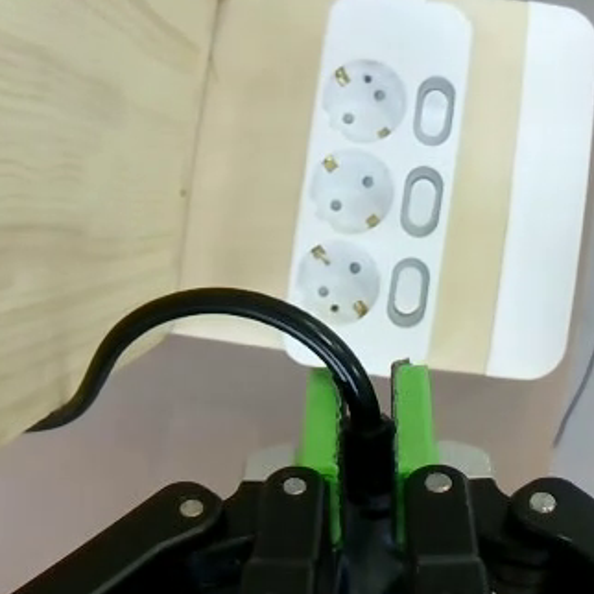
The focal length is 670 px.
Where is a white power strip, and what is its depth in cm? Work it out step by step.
Pixel: (384, 128)
Opposite edges: (307, 170), (450, 190)
Size in pixels = sqrt((450 - 307)^2 + (190 - 170)^2) = 144 px
Real size ≈ 6.6 cm
Depth = focal length * real size / size in pixels = 670 * 6.6 / 144 = 30.7 cm
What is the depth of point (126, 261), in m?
0.267
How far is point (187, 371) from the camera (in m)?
0.398
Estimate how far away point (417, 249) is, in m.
0.303
